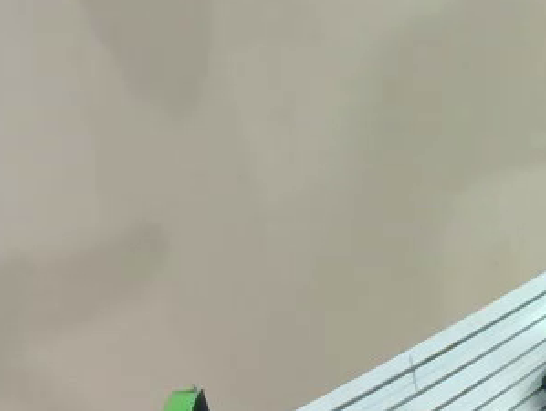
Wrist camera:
<question>Could you estimate how far the spot at x=526, y=216 is from the camera?
[A] 25.2 centimetres
[B] 51.5 centimetres</question>
<answer>[B] 51.5 centimetres</answer>
<question>Report the depth value at the spot at x=137, y=371.
[A] 36.2 centimetres
[B] 20.3 centimetres</question>
<answer>[A] 36.2 centimetres</answer>
<question>Guess how far the spot at x=170, y=88 is from the lens.
[A] 20.0 centimetres
[B] 36.2 centimetres</question>
<answer>[B] 36.2 centimetres</answer>
<question>Tell me the distance between the spot at x=526, y=216 and the spot at x=256, y=159.
[A] 9.2 centimetres
[B] 5.5 centimetres
[C] 25.2 centimetres
[D] 15.2 centimetres</question>
<answer>[C] 25.2 centimetres</answer>
<question>Can you measure the spot at x=94, y=304 to the spot at x=137, y=371?
[A] 1.1 centimetres
[B] 4.7 centimetres
[C] 9.5 centimetres
[D] 2.3 centimetres</question>
<answer>[B] 4.7 centimetres</answer>
<question>Judging from the image, how far is the spot at x=170, y=88 from the spot at x=128, y=83?</question>
<answer>2.5 centimetres</answer>
